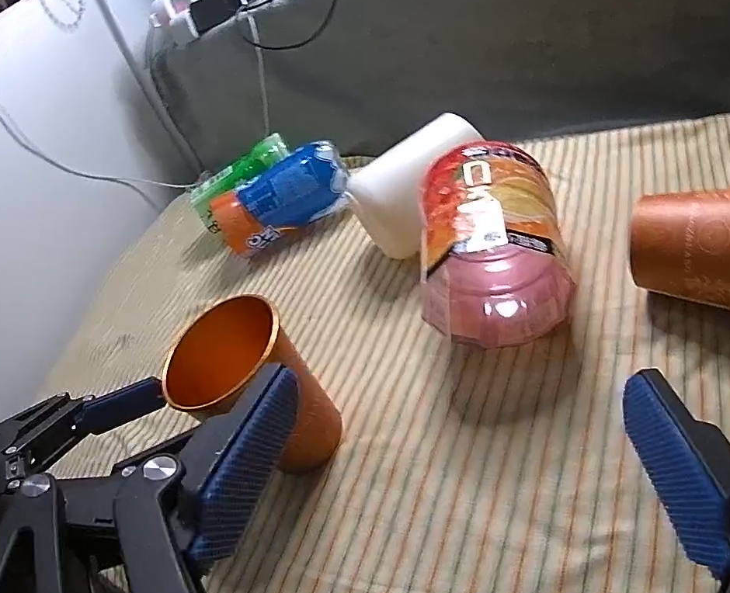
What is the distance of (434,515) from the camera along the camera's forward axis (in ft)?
0.692

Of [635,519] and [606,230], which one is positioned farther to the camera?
[606,230]

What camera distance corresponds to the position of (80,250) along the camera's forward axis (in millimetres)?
589

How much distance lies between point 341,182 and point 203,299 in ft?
0.567

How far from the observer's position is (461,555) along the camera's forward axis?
191 mm

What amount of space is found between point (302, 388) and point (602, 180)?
257 mm

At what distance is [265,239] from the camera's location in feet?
1.410

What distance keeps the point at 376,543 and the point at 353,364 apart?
121mm

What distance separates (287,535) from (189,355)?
109 mm

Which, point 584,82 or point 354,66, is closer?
point 584,82

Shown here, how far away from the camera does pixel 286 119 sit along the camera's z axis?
1.857 feet

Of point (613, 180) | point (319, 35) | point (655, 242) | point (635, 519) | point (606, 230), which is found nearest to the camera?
point (635, 519)

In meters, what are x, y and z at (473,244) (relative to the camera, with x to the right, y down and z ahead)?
(0.049, -0.023, 0.213)

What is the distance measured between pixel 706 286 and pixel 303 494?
0.774ft

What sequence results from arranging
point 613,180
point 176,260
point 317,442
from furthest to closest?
1. point 176,260
2. point 613,180
3. point 317,442

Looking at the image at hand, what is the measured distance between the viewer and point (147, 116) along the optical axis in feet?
2.180

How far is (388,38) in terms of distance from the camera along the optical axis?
434 millimetres

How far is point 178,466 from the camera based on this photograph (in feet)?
0.258

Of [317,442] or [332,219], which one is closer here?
[317,442]

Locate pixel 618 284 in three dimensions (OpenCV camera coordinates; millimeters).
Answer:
(146, -5, 251)

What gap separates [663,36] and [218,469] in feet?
1.477

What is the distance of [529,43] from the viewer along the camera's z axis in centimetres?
38.0

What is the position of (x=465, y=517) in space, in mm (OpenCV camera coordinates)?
(42, 104, 203)
